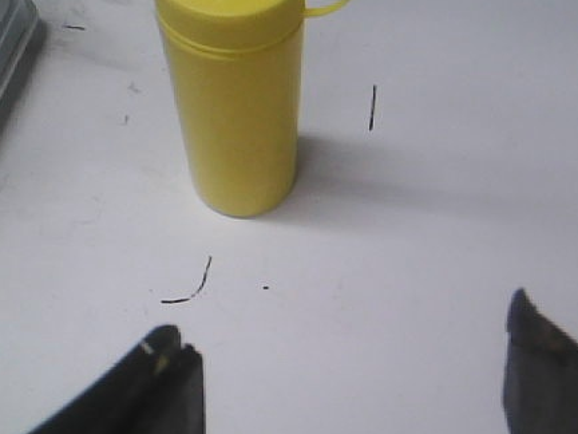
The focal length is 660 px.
is the surface at (439, 296) nearer to camera compared to the surface at (371, 51)
yep
Guess how far the surface at (59, 366) is from the lens. Answer in centimetres.
34.8cm.
What's the distance to the surface at (166, 306) from the camera position (centimetres)?
Roughly 36.4cm.
How do the surface at (428, 377) and the surface at (320, 103) compare, which is closer to the camera?
Should be the surface at (428, 377).
So how far away from us is the surface at (365, 300) in this picture (centimetres)?
Somewhere near 36.7cm.
